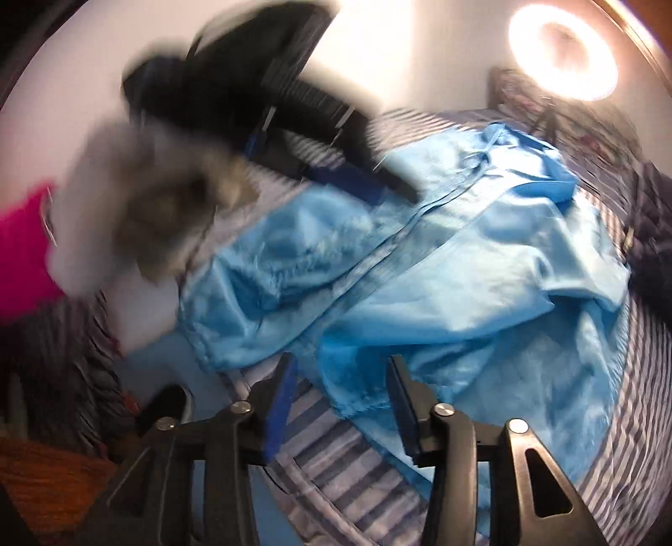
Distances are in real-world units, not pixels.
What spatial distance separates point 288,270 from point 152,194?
15.9 cm

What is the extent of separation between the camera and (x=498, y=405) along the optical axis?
6.25 inches

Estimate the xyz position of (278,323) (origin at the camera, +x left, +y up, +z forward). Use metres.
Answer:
(0.054, -0.029, 0.230)

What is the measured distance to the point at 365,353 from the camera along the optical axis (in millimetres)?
184

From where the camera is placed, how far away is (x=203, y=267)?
25.7 cm

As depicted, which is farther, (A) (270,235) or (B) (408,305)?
(A) (270,235)

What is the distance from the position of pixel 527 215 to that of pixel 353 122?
0.984 ft

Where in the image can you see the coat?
(420, 273)

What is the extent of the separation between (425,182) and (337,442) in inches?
13.22

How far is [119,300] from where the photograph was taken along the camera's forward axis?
0.473 metres

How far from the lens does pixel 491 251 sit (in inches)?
9.16

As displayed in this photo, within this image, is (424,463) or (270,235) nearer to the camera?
(424,463)

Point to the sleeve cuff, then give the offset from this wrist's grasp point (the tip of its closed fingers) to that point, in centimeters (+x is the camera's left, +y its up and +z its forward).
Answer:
[357, 403], offset (-1.4, -4.5, 4.5)

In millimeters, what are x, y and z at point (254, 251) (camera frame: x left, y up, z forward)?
(88, 42, 263)

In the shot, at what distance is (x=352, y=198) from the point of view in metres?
0.181

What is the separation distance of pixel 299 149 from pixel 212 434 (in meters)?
0.174

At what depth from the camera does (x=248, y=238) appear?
275 mm

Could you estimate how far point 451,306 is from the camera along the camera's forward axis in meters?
0.180

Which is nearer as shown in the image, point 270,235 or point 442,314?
point 442,314

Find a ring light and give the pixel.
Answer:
(563, 55)
